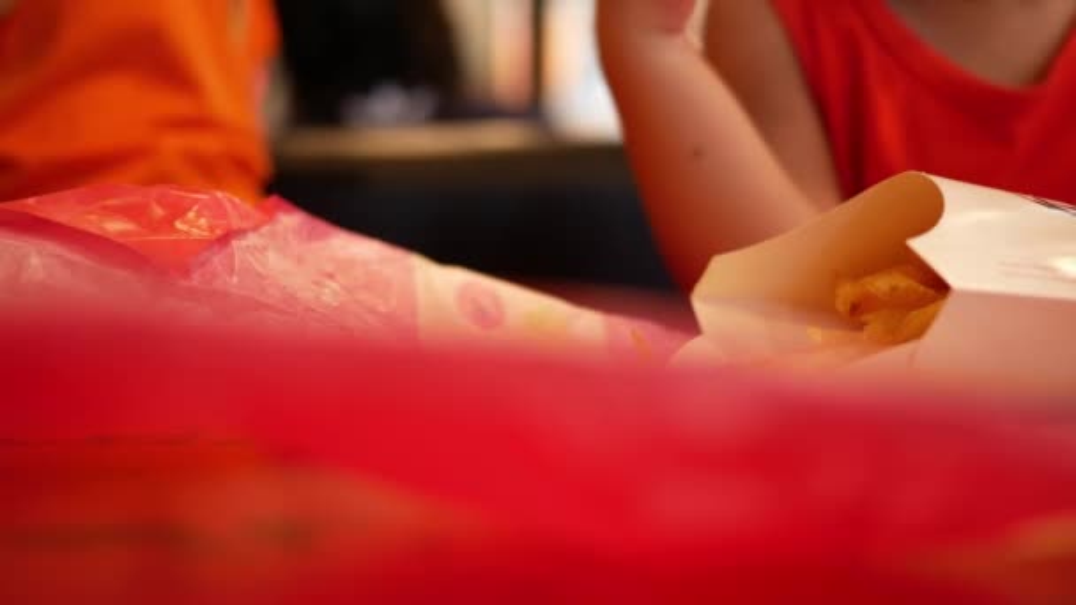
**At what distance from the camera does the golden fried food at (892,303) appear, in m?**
approximately 0.545 m

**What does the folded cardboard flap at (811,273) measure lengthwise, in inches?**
approximately 3.6 in

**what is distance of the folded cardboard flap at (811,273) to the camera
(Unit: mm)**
approximately 577 mm

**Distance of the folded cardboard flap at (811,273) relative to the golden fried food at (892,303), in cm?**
approximately 3.9 cm

